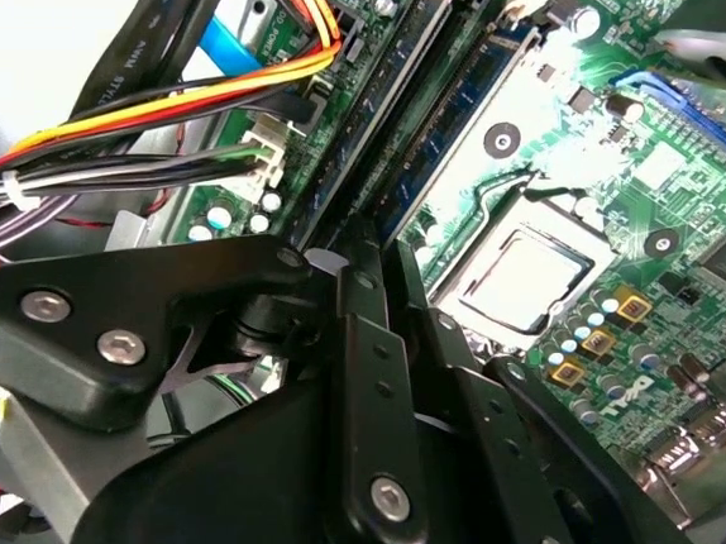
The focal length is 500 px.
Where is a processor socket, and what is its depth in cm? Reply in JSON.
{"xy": [535, 257], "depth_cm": 17.8}
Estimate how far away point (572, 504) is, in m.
0.10
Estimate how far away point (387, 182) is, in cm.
16.3
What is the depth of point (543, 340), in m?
0.20
